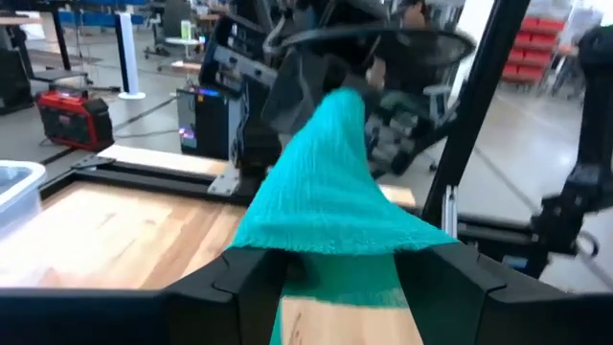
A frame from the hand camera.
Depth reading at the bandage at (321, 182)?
3.8 inches

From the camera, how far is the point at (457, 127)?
19.8 inches

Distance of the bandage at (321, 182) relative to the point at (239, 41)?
6.7 inches

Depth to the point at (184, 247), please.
19.6 inches

